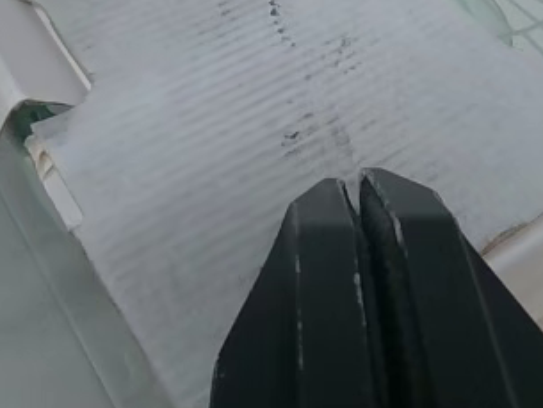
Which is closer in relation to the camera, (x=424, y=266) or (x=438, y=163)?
(x=424, y=266)

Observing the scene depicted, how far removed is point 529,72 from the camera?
0.113m

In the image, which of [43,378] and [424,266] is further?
[43,378]

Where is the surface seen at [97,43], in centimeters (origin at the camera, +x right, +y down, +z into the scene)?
(-2.8, -2.6, 11.3)

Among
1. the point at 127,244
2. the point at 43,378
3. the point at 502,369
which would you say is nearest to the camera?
the point at 502,369

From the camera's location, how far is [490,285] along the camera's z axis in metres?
0.069

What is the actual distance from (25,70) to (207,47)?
30mm

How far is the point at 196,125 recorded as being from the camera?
10.7 centimetres

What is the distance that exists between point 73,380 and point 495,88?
10.3cm

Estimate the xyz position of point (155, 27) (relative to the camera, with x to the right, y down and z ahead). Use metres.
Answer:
(-0.020, -0.030, 0.117)

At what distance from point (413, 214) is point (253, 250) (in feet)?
0.082

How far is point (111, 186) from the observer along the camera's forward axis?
10.1cm

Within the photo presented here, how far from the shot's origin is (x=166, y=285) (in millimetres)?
93

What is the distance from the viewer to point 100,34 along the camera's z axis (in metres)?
0.114

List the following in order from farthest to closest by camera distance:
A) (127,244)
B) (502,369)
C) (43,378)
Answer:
(43,378)
(127,244)
(502,369)

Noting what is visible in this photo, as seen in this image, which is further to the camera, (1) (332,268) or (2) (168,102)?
(2) (168,102)

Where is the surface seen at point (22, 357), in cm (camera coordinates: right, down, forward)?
(-5.3, 3.2, 15.3)

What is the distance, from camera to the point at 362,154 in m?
0.104

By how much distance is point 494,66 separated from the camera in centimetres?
11.3

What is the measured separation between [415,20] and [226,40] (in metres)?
0.033

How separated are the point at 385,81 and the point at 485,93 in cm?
1.6

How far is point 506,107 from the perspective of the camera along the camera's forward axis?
109mm
